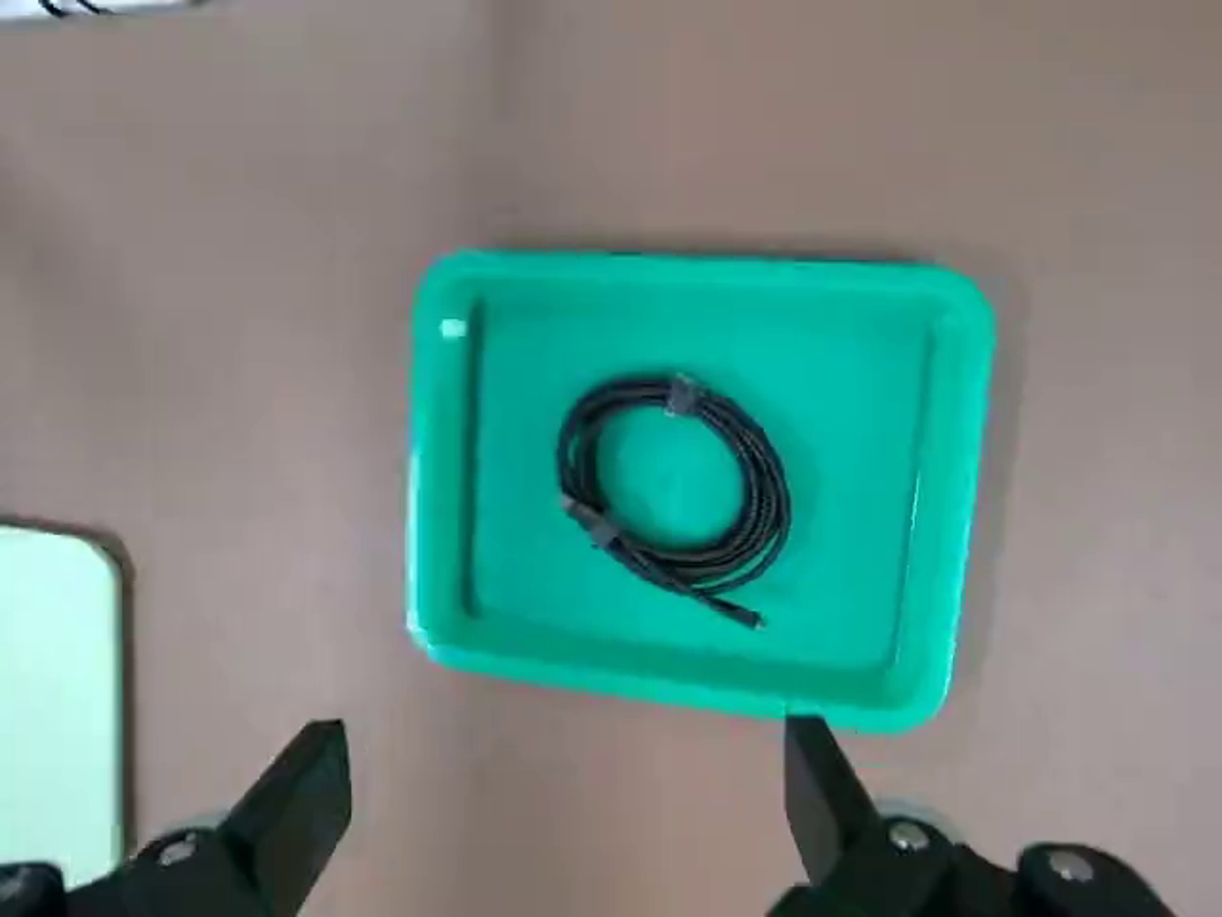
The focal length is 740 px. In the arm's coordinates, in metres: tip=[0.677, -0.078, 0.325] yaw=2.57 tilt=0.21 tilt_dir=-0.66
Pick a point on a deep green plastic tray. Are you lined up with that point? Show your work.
Deep green plastic tray: pixel (862, 631)
Going straight down, the gripper lands at: (708, 501)
Offset right in the picture ≈ 0.093 m
Offset up in the picture ≈ -0.077 m
Picture right, in the arm's axes = (cos(yaw), sin(yaw)) = (cos(2.57), sin(2.57)) = (-0.841, 0.541)
Picture up, in the arm's axes = (-sin(yaw), cos(yaw)) = (-0.541, -0.841)
Move = offset right × picture right + offset up × picture up = 0.093 × (-0.841, 0.541) + (-0.077) × (-0.541, -0.841) = (-0.037, 0.115) m
Target = tip + move = (0.677, -0.078) + (-0.037, 0.115) = (0.640, 0.037) m
Length of the move = √((-0.037)² + 0.115²) = 0.121 m
Lined up (within 0.02 m)? 0.121 ≥ 0.02, so no
